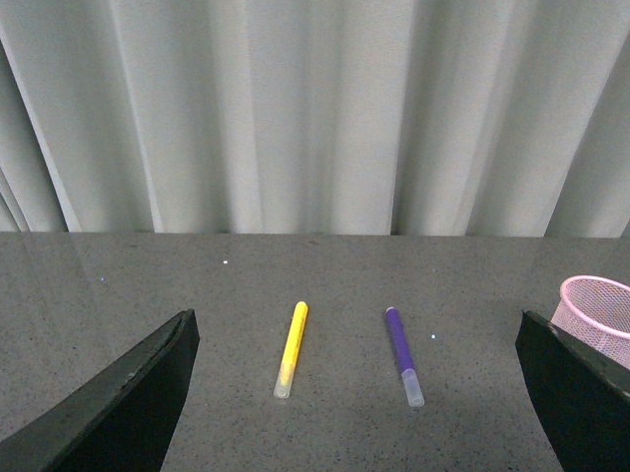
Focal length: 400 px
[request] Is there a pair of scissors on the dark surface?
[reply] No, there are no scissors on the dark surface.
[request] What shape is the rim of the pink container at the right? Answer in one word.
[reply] Round
[request] Which of point (266, 438) and the purple pen seen at (399, 344) is the camera farther from? Reply in plain English.
[reply] Seen from the camera, of point (266, 438) and the purple pen seen at (399, 344) the further one is the purple pen seen at (399, 344).
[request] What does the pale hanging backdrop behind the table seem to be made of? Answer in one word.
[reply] Fabric
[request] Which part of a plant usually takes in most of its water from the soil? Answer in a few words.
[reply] The roots
